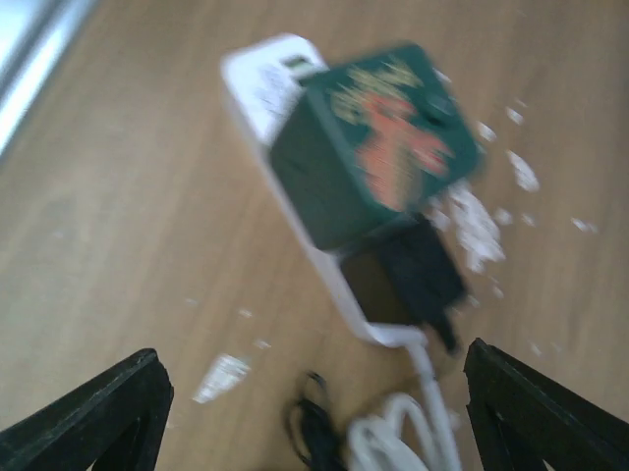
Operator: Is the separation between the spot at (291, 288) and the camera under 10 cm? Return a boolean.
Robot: False
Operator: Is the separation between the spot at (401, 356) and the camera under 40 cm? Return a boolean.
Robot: True
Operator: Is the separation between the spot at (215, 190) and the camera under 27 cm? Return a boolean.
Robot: True
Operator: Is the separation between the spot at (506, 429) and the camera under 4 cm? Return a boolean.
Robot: False
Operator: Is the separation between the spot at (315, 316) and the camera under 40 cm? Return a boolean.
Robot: True
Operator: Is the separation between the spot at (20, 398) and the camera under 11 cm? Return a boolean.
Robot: False
